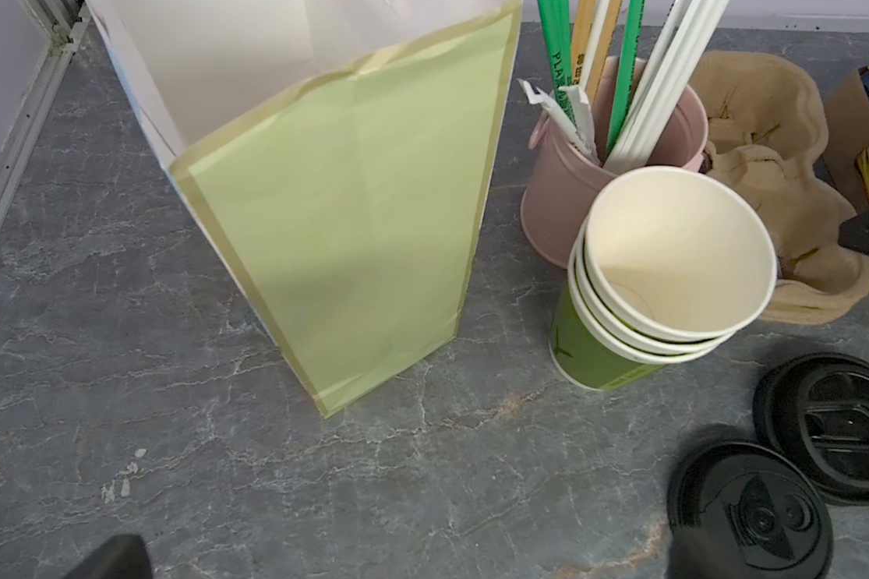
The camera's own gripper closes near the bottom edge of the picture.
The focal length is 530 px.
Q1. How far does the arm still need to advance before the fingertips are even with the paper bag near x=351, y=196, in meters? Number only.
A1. 0.113

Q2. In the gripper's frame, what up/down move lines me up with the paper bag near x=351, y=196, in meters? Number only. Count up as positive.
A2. 0.026

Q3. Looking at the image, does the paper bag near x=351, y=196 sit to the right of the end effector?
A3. No.

